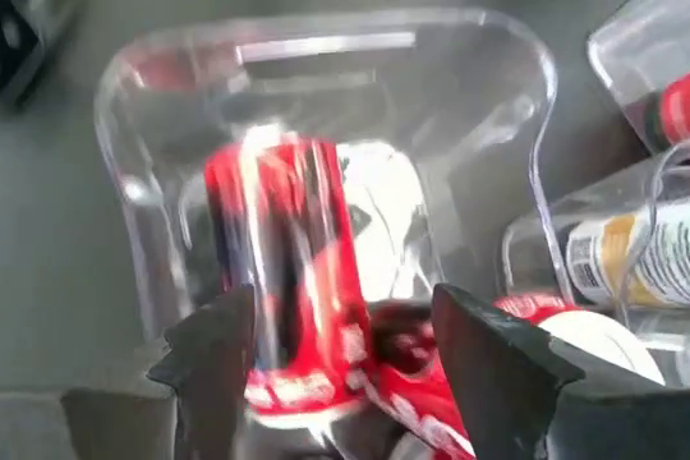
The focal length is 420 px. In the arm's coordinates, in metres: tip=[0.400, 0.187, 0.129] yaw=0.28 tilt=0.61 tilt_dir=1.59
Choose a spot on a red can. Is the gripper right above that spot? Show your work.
Red can: pixel (285, 244)
Where the gripper would land: (299, 312)
Offset right in the image ≈ -0.007 m
Offset up in the image ≈ 0.028 m
Image right, in the arm's axes = (cos(yaw), sin(yaw)) = (cos(0.28), sin(0.28)) = (0.961, 0.276)
Image up, in the arm's axes = (-sin(yaw), cos(yaw)) = (-0.276, 0.961)
Move = offset right × image right + offset up × image up = -0.007 × (0.961, 0.276) + 0.028 × (-0.276, 0.961) = (-0.014, 0.025) m
Goal = tip + move = (0.400, 0.187) + (-0.014, 0.025) = (0.386, 0.212) m
Length of the move = √((-0.014)² + 0.025²) = 0.029 m
Lined up (within 0.02 m)? 0.029 ≥ 0.02, so no
